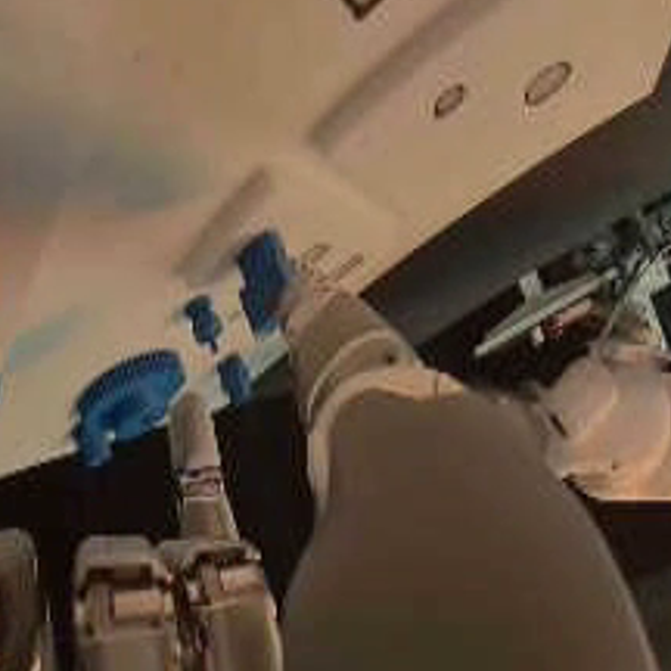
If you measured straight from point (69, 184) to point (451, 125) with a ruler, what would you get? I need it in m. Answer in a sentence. A straight line from point (69, 184) to point (451, 125) would be 0.132 metres long.
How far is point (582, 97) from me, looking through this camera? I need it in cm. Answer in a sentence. The depth of point (582, 97) is 18.5 centimetres.
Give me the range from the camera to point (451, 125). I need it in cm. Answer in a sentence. Seen from the camera, point (451, 125) lies at a depth of 16.1 centimetres.
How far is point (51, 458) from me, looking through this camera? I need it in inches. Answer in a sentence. From the lens, point (51, 458) is about 8.9 inches away.
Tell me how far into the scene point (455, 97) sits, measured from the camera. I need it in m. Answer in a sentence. The distance between the lens and point (455, 97) is 0.146 metres.
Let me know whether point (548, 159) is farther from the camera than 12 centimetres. Yes.
